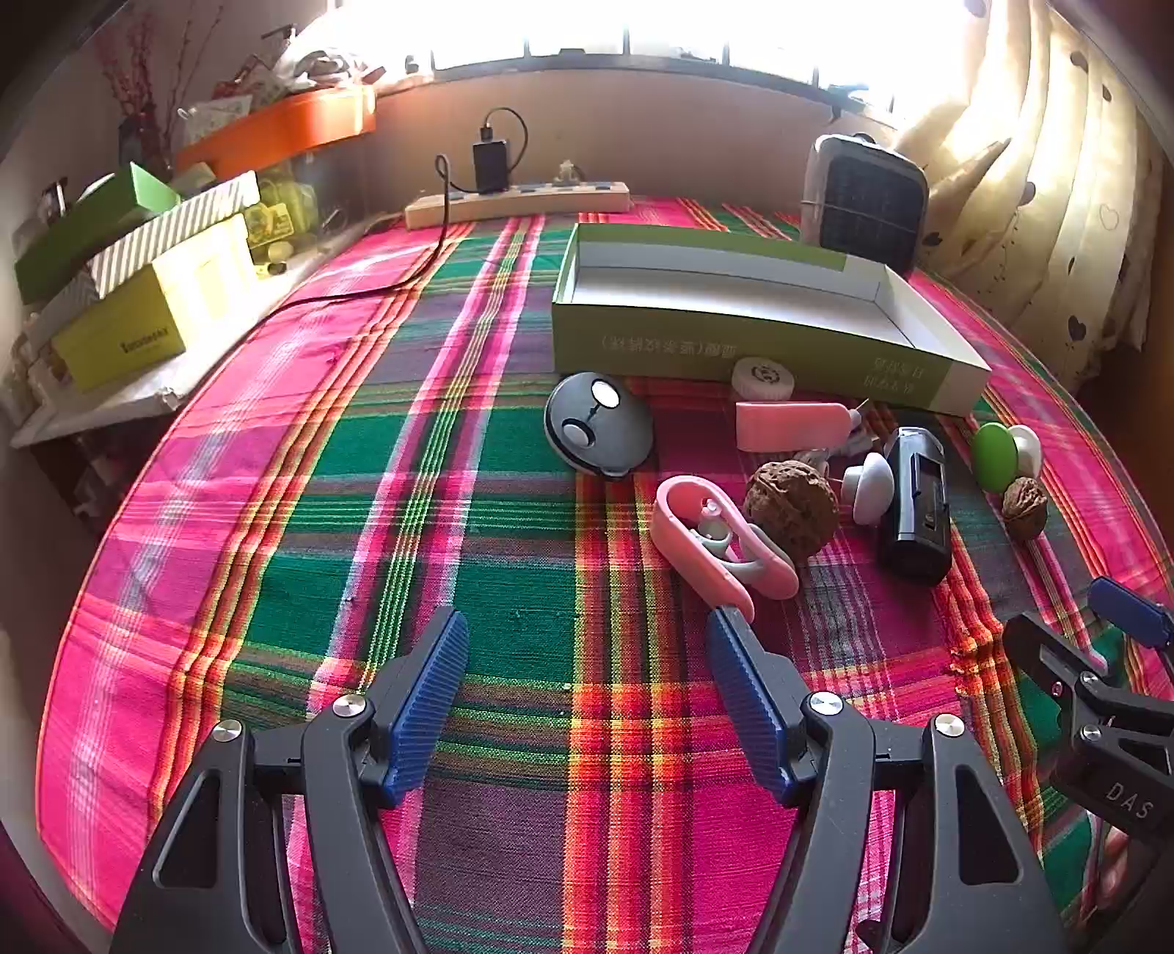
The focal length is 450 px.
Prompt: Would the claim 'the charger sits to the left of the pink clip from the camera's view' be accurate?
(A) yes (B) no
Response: A

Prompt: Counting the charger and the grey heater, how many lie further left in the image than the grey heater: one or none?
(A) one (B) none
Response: A

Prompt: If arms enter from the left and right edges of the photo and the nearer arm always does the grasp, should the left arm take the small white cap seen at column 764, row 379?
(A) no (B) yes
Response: A

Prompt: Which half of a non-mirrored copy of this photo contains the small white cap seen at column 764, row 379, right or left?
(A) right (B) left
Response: A

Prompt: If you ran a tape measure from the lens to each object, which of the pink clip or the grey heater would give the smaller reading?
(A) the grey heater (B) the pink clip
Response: B

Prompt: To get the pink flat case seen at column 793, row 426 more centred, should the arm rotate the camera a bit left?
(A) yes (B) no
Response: B

